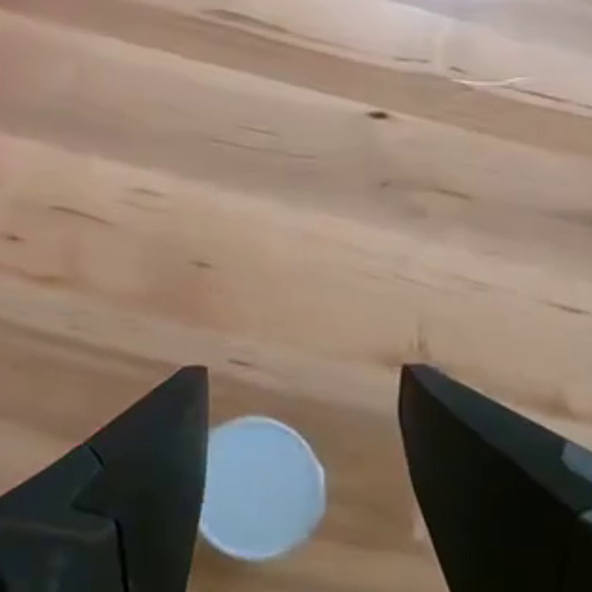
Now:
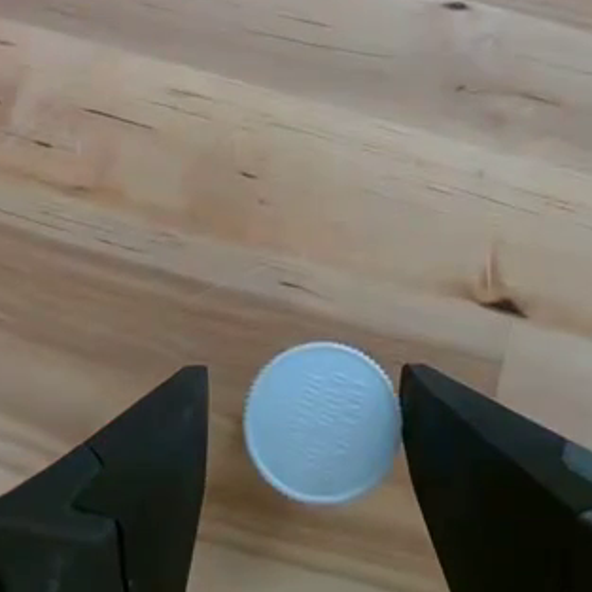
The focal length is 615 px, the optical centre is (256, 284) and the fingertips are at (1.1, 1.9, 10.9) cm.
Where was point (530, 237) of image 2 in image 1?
[451, 313]
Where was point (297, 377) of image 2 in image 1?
[236, 447]
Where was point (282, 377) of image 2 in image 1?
[222, 448]
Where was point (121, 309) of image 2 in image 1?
[86, 388]
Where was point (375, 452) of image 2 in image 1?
[305, 511]
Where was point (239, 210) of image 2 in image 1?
[193, 296]
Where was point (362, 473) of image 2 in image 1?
[294, 530]
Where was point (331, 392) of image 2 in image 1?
[265, 461]
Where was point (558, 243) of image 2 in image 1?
[476, 318]
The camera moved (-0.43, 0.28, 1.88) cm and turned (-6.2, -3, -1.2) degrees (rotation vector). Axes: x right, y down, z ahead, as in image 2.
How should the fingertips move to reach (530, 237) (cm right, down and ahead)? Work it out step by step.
Match in image 1: (451, 313)
Lens distortion: small
Without the rotation = (451, 313) rotated by (6.2, 3, 1.2) degrees = (487, 251)
Shift in x = 487 - 530 = -43 px
Pixels from centre = 487 - 256 = 231 px
Depth = (focal length * move right - pixels from centre * move ahead) / shift = (615 * (-0.43) - 231 * 1.88) / (-43) = (-264.45 - 434.28) / (-43) = -698.73 / (-43) = 16.2 cm
Right of the camera = (x - centre x) * depth / focal length = (530 - 256) * 16.2 / 615 = 7.2 cm
Down from the camera = (y - centre y) * depth / focal length = (237 - 284) * 16.2 / 615 = -1.2 cm
Offset = (right, down, depth) - fingertips = (7.2, -1.2, 16.2) - (1.1, 1.9, 10.9) = (6.1, -3.1, 5.3) cm
Would closing now pinch that exact spot? no
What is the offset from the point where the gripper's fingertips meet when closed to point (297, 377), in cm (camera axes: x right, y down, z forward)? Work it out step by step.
Match in image 1: (236, 447)
Lens distortion: small
Without the rotation = (236, 447) rotated by (6.2, 3, 1.2) degrees = (266, 377)
Shift in x = 266 - 297 = -31 px
Pixels from centre = 266 - 256 = 10 px
Depth = (focal length * move right - pixels from centre * move ahead) / shift = (615 * (-0.43) - 10 * 1.88) / (-31) = (-264.45 - 18.8) / (-31) = -283.25 / (-31) = 9.1 cm
Right of the camera = (x - centre x) * depth / focal length = (297 - 256) * 9.1 / 615 = 0.6 cm
Down from the camera = (y - centre y) * depth / focal length = (377 - 284) * 9.1 / 615 = 1.4 cm
Offset = (right, down, depth) - fingertips = (0.6, 1.4, 9.1) - (1.1, 1.9, 10.9) = (-0.5, -0.5, -1.8) cm
Would closing now pinch that exact spot? maybe
